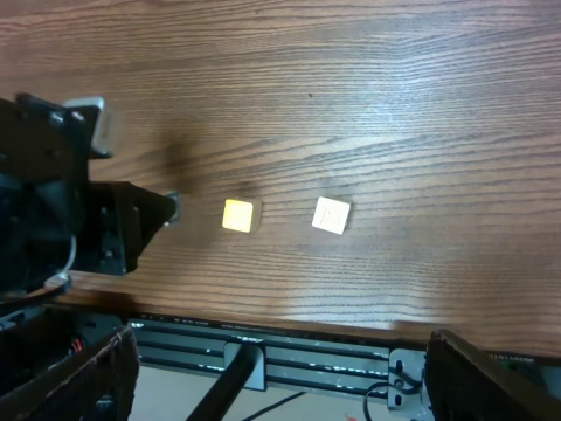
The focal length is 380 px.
Query: Estimate the distance between the camera and pixel [219, 23]. Reply in plain English.
Result: The distance between the lens and pixel [219, 23] is 15.7 in.
Query: What's the depth of pixel [11, 402] in this frame? Reply in plain English.
Result: Pixel [11, 402] is at a depth of 2.3 in.
Query: Estimate the distance between the camera and pixel [143, 200]. Reply in plain English.
Result: In this image, the depth of pixel [143, 200] is roughly 12.3 in.
Query: What depth would a depth sensor at the camera report for pixel [394, 213]? Reply in plain English.
Result: From the lens, pixel [394, 213] is about 14.7 in away.
Query: Checking: how far is pixel [542, 226] from my camera right now? Reply in plain English.
Result: The camera depth at pixel [542, 226] is 13.3 in.
